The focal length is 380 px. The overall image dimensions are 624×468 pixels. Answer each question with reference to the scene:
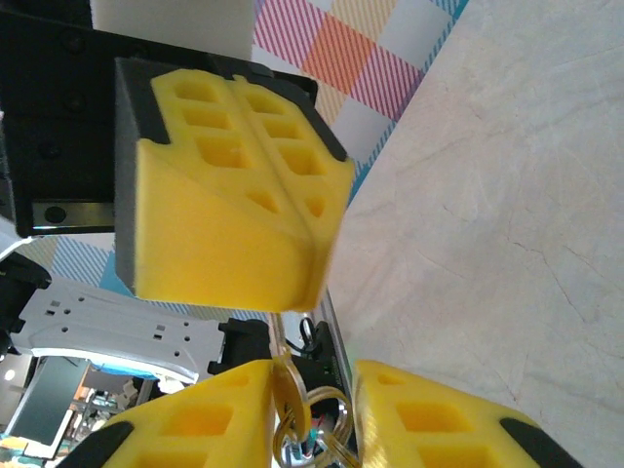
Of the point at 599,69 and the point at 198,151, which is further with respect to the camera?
the point at 599,69

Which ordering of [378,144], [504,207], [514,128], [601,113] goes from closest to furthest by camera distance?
[601,113], [504,207], [514,128], [378,144]

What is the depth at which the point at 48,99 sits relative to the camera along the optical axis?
0.337ft

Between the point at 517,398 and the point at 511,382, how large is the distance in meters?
0.01

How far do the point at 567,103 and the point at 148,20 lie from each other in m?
0.32

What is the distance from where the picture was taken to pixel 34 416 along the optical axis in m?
0.80

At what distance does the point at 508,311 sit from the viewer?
281 mm

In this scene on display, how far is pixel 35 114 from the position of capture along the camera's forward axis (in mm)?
103

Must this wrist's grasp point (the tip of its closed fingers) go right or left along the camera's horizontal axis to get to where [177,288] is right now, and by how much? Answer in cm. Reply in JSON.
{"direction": "left", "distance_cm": 2.7}

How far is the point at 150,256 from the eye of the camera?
7.6 cm

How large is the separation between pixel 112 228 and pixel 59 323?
1.020 feet

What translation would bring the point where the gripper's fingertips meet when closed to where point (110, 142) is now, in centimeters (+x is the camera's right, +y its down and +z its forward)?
(-6.2, -6.3, 2.4)

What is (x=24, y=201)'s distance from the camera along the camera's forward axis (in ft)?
0.38

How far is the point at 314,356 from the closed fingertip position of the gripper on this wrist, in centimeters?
44.6

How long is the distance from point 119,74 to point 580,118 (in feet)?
1.06

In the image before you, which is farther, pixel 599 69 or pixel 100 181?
pixel 599 69

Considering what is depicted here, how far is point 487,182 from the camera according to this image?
35.4cm

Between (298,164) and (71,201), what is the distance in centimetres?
8.2

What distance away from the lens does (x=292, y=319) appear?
666 mm

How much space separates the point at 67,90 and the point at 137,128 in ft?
0.16

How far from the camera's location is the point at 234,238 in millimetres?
70

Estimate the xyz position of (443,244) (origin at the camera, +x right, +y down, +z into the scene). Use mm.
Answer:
(135, 9, 379)

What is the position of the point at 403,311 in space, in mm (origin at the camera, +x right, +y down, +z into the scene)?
(100, 80, 400)

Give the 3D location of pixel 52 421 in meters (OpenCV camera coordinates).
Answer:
(-0.559, 0.408, 0.831)

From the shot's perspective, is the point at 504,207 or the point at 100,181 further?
the point at 504,207

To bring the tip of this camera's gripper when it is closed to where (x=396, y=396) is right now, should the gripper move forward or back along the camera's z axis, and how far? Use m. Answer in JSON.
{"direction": "back", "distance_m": 0.021}

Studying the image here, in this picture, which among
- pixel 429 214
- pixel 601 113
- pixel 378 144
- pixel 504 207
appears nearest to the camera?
pixel 601 113
